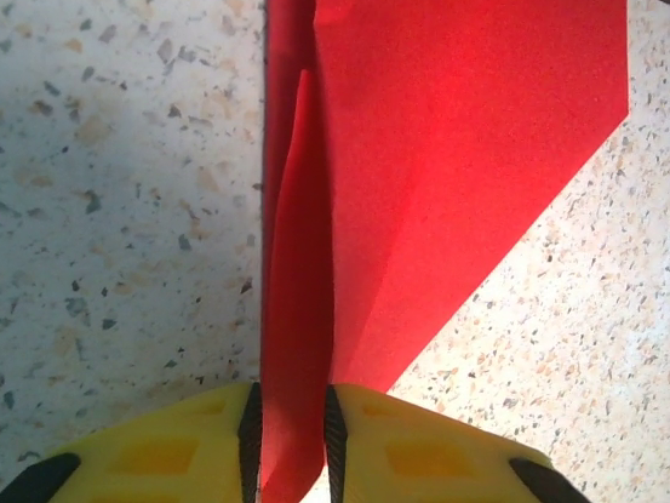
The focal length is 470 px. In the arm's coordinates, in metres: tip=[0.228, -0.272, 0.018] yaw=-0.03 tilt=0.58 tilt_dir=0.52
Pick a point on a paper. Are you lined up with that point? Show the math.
Paper: pixel (298, 308)
Going straight down, the gripper lands at: (275, 389)
Error right in the image ≈ 0.005 m
Error up in the image ≈ 0.017 m
Image right, in the arm's axes = (cos(yaw), sin(yaw)) = (cos(-0.03), sin(-0.03)) = (1.000, -0.030)
Image up, in the arm's axes = (-sin(yaw), cos(yaw)) = (0.030, 1.000)
Move = error right · image right + error up · image up = 0.005 · (1.000, -0.030) + 0.017 · (0.030, 1.000) = (0.006, 0.017) m
Goal = tip + move = (0.228, -0.272) + (0.006, 0.017) = (0.234, -0.255) m
Length of the move = √(0.006² + 0.017²) = 0.018 m
Lined up (within 0.02 m)? 0.018 < 0.02, so yes
